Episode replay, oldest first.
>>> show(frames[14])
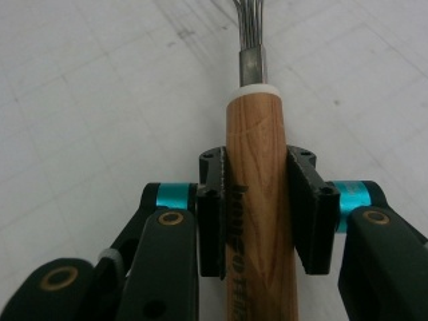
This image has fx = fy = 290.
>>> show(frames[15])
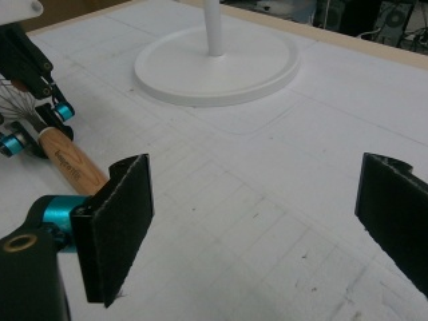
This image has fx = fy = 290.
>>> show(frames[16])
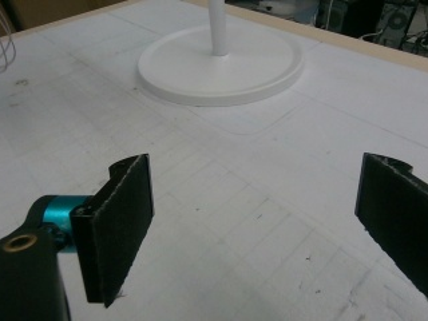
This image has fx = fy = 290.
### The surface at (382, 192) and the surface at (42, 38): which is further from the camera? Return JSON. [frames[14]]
{"estimate": "surface at (42, 38)"}

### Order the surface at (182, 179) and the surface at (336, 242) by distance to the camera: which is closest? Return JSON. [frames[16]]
{"estimate": "surface at (336, 242)"}

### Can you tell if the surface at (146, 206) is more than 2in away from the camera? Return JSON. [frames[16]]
{"estimate": true}

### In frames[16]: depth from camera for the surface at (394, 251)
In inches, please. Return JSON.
{"estimate_in": 3.4}

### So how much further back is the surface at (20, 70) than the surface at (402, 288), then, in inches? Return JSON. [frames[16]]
{"estimate_in": 9.7}

